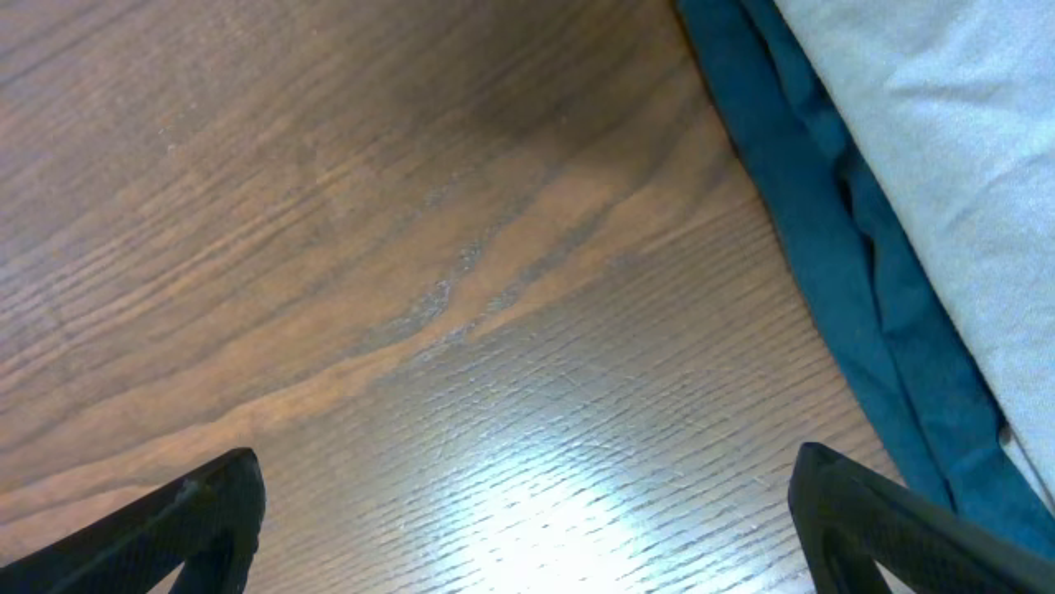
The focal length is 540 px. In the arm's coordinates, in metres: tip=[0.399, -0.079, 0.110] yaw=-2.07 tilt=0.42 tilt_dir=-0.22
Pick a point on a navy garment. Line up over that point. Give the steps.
Navy garment: pixel (793, 248)
Where the gripper would land: (561, 375)
Offset right in the picture ≈ 0.086 m
Offset up in the picture ≈ 0.051 m
Picture right, in the arm's axes = (cos(yaw), sin(yaw)) = (cos(-2.07), sin(-2.07)) = (-0.479, -0.878)
Picture up, in the arm's axes = (-sin(yaw), cos(yaw)) = (0.878, -0.479)
Move = offset right × picture right + offset up × picture up = 0.086 × (-0.479, -0.878) + 0.051 × (0.878, -0.479) = (0.004, -0.100) m
Target = tip + move = (0.399, -0.079) + (0.004, -0.100) = (0.403, -0.179) m
Distance to move = √(0.004² + (-0.100)²) = 0.100 m
Lined up to begin with (within 0.02 m)? 0.100 ≥ 0.02, so no
